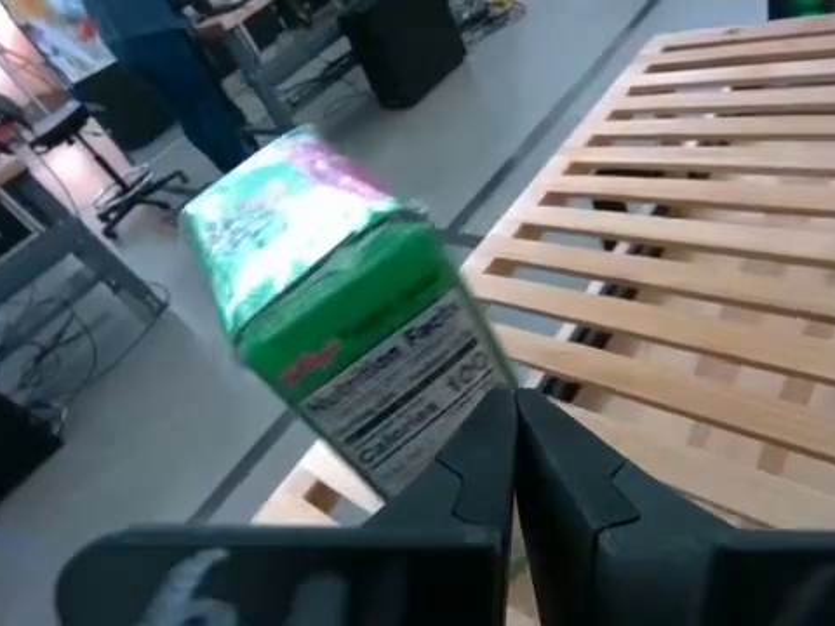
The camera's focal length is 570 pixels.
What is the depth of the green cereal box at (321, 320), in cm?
9.9
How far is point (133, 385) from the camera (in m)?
2.315
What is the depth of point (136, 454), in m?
1.976
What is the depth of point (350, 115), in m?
3.598
